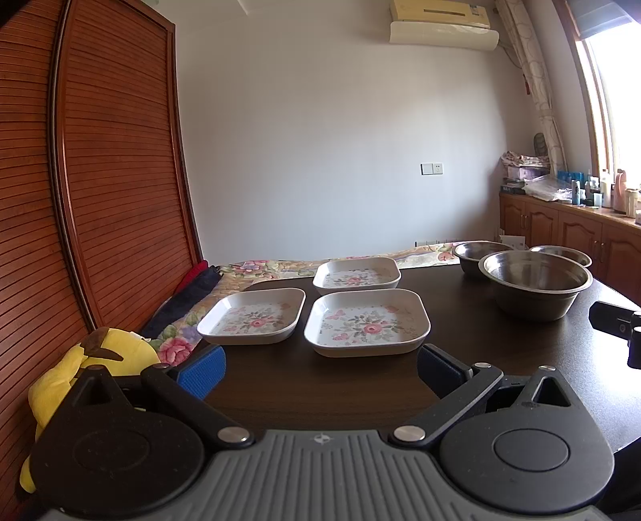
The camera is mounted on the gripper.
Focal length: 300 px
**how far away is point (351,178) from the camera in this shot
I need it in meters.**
2.061 m

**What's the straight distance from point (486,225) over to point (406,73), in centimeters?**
132.0 cm

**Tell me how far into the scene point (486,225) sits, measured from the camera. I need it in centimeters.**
208.2 cm

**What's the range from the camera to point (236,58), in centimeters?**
178.0 cm

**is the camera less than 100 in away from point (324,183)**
yep

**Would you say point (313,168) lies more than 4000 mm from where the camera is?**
nope

